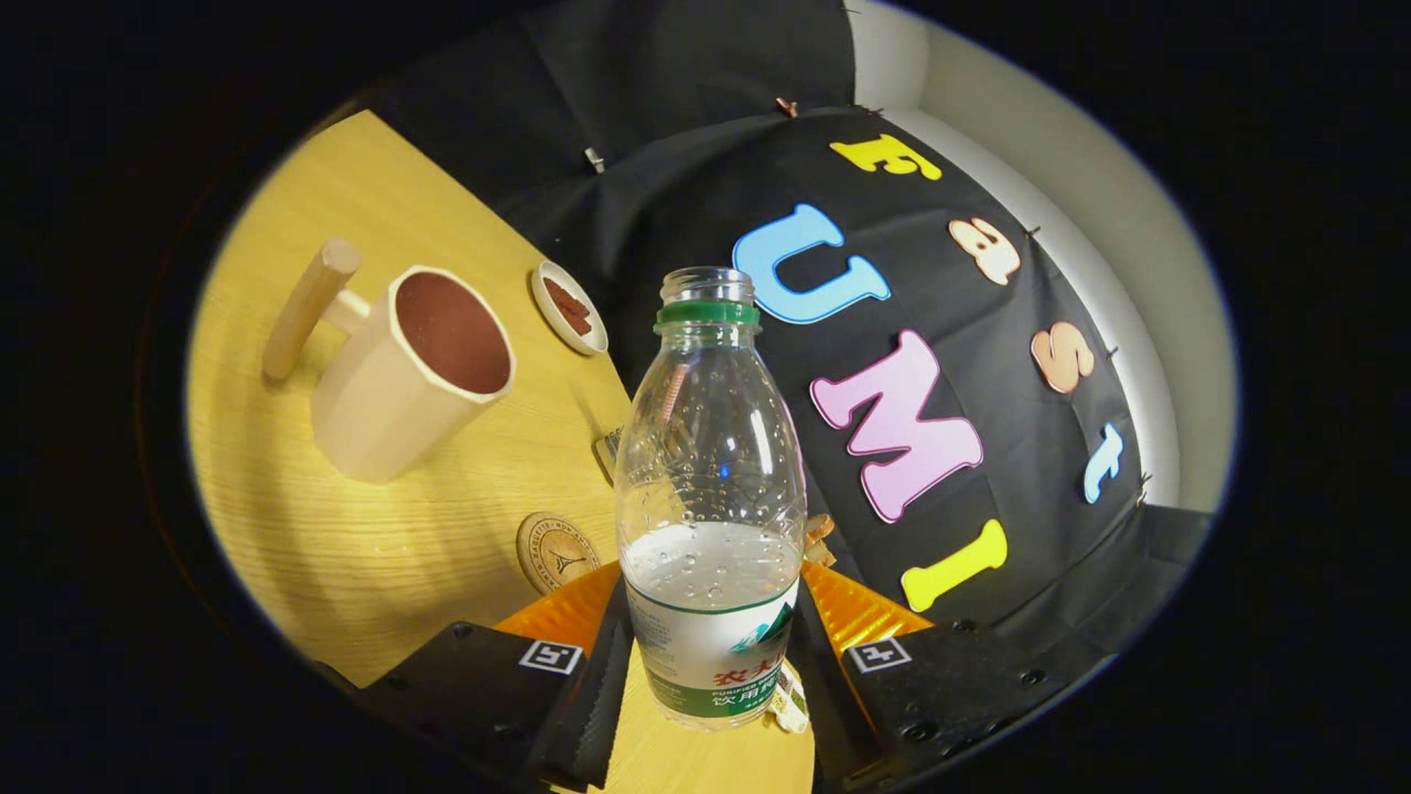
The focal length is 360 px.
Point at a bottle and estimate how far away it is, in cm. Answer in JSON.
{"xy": [712, 441], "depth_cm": 9.1}
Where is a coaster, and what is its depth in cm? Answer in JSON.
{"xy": [555, 551], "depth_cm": 23.5}
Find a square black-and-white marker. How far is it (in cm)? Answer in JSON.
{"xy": [550, 656], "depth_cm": 6.0}
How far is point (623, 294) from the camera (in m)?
0.777
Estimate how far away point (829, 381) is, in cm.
68.2
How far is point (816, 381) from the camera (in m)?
0.685
